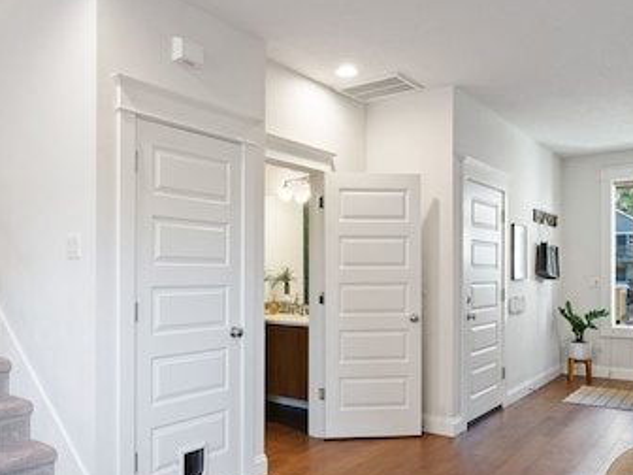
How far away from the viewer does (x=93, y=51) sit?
274 centimetres

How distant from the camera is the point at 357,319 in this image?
4.44 m

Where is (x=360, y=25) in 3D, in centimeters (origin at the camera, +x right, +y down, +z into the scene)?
(25, -123, 352)

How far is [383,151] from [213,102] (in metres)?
2.05

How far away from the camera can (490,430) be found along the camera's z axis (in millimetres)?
4659

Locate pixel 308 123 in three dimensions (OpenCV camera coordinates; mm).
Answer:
(-68, -827, 4370)

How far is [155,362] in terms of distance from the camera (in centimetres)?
291

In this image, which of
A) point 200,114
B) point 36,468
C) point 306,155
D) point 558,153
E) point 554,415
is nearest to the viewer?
point 36,468

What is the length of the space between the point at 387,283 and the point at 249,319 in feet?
4.58

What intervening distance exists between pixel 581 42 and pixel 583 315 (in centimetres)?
425

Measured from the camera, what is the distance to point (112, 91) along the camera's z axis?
277cm

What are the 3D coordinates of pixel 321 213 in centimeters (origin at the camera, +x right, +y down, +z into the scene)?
(3, -17, 451)

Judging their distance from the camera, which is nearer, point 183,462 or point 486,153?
point 183,462

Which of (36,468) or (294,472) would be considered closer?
(36,468)

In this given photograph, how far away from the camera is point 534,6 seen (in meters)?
3.29

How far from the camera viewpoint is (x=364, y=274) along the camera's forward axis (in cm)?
446

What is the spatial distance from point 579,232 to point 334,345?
4.22 m

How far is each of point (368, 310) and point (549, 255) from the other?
3078 millimetres

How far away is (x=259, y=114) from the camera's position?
357cm

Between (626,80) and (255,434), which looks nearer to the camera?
(255,434)

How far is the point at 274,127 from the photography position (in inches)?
159

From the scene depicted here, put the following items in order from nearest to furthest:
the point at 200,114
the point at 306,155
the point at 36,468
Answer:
the point at 36,468, the point at 200,114, the point at 306,155

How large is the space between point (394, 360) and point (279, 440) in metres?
1.05
